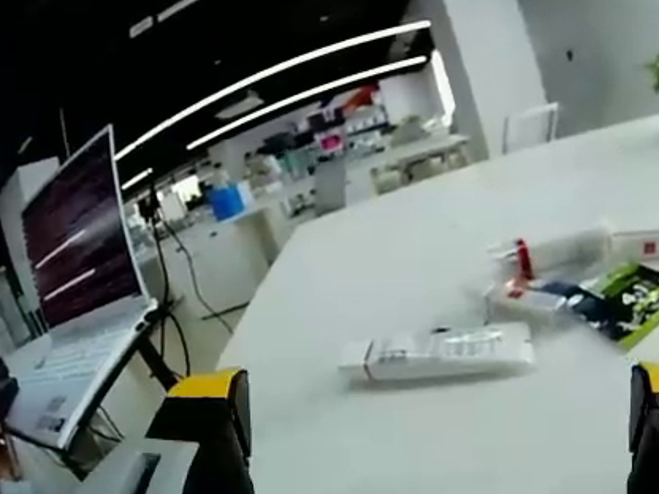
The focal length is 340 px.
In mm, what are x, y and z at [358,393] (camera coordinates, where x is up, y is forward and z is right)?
(-143, 308, 22)

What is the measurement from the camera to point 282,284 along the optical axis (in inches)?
27.37

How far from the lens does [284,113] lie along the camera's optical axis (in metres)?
5.11

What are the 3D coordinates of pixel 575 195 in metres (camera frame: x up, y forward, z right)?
(0.096, 0.502, 0.457)

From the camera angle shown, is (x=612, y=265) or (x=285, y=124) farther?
(x=285, y=124)

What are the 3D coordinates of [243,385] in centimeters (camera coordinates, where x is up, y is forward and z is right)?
(-4.7, 10.8, -3.3)

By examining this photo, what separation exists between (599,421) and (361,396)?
0.692ft

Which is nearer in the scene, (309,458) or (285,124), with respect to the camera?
(309,458)

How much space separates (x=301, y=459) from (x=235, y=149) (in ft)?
18.70

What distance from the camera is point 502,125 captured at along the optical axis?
7.858 ft

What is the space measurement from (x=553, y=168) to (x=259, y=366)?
2.699ft

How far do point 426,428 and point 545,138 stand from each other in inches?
59.05

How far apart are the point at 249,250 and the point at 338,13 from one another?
2926mm

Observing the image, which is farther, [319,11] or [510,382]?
[319,11]

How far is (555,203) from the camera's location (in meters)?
0.51

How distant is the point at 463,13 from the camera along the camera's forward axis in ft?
6.87

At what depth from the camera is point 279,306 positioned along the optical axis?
0.59 m

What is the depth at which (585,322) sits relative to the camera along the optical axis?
236 millimetres

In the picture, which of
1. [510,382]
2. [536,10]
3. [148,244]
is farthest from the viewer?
[148,244]

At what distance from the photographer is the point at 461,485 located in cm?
17.1

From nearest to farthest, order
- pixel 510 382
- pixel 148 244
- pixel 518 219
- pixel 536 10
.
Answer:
pixel 510 382, pixel 518 219, pixel 536 10, pixel 148 244

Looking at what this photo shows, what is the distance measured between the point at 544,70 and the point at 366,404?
12.167ft

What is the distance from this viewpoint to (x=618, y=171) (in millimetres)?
510
